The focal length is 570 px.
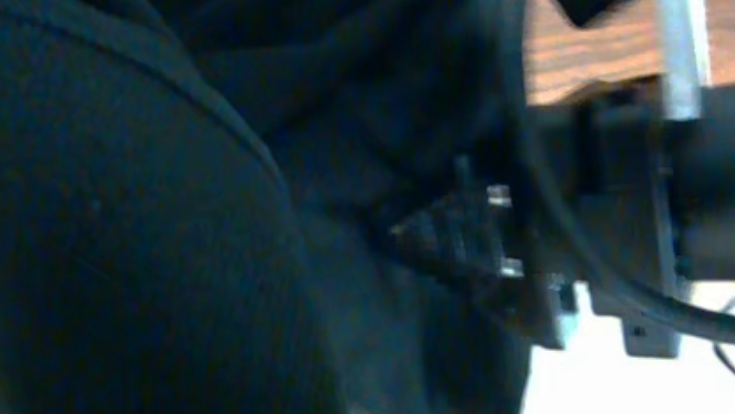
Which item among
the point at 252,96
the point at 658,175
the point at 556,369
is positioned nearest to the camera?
the point at 658,175

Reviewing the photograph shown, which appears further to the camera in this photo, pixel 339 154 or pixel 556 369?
pixel 556 369

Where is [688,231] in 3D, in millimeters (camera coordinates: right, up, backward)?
(84, -6, -146)

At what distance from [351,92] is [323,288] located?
78 mm

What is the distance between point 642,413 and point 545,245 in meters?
0.26

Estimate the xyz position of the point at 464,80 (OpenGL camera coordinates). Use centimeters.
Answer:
(4.0, 5.2, -23.8)

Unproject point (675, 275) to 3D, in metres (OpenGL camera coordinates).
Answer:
(0.077, -0.017, -0.138)

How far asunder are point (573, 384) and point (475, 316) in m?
0.15

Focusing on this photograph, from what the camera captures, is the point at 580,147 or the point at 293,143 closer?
the point at 580,147

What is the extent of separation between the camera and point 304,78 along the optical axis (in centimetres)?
21.7

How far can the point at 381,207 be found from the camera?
210 mm

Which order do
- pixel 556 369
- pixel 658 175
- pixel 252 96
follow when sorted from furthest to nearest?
pixel 556 369, pixel 252 96, pixel 658 175

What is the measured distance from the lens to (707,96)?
147mm

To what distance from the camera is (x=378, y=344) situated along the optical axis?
0.21m

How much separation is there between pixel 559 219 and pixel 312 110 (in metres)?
0.11

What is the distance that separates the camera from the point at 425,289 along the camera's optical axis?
21.0 cm

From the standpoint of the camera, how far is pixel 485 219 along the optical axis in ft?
0.56

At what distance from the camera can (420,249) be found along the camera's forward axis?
0.19 m

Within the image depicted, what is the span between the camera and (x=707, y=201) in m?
0.14

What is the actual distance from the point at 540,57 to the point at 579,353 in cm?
16.5

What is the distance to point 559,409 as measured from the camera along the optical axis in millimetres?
310

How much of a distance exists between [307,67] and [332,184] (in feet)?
0.15
